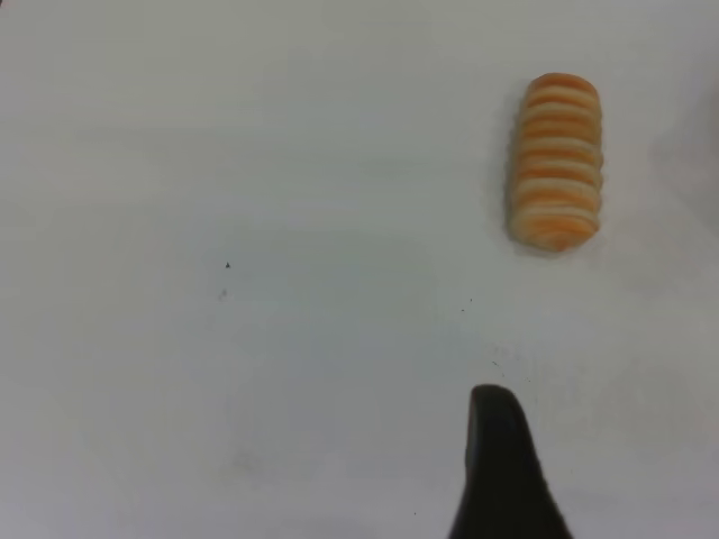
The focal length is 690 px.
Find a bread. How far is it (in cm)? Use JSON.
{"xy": [556, 161], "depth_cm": 48.8}
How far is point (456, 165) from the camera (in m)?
0.527
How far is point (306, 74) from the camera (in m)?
0.549
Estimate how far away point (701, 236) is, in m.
0.518
